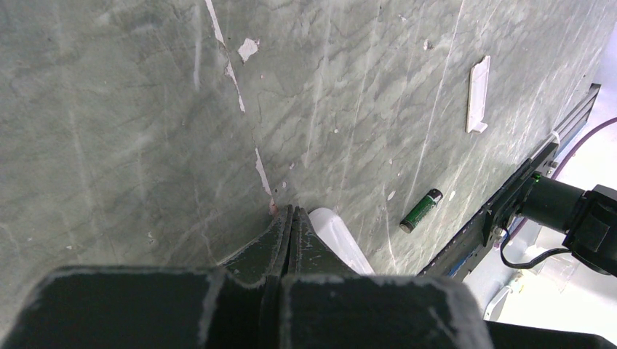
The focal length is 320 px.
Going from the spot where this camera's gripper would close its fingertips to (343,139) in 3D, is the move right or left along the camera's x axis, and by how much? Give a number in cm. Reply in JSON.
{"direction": "right", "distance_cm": 2.4}

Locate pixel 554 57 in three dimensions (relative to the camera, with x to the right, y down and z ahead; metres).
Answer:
(0.260, -0.126, 0.327)

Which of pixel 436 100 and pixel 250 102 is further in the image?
pixel 436 100

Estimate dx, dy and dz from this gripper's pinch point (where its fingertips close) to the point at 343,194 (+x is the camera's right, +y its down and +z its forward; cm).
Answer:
(2.6, -0.7, 2.8)

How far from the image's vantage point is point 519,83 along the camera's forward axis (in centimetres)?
29.0

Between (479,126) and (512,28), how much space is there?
75mm

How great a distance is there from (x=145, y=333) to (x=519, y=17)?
30.1 cm

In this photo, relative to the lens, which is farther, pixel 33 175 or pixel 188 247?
pixel 188 247

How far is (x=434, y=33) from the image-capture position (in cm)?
17.4

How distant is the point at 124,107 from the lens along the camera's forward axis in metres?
0.090

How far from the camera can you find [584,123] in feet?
1.909

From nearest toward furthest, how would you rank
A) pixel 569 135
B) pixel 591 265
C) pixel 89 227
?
pixel 89 227, pixel 591 265, pixel 569 135

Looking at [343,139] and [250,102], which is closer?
[250,102]

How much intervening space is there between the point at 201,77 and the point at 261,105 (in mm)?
26

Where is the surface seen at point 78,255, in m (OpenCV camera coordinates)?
(-0.072, 0.025, 0.098)

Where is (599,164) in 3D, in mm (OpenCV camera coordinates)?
(567, -23, 605)

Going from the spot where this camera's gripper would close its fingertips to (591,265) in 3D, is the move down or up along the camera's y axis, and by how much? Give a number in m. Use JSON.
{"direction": "down", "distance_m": 0.087}

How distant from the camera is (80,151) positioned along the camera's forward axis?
0.088 metres

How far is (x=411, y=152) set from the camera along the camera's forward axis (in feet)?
0.683

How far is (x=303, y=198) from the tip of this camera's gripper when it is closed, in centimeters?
1.0

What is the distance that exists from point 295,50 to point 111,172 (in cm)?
7.7

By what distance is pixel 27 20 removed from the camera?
7.1 cm

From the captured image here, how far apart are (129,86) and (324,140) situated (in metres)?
0.085

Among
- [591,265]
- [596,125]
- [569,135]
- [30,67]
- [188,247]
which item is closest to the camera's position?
[30,67]

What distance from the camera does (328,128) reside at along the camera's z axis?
0.486 feet

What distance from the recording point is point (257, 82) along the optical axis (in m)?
0.115

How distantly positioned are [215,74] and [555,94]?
17.49 inches
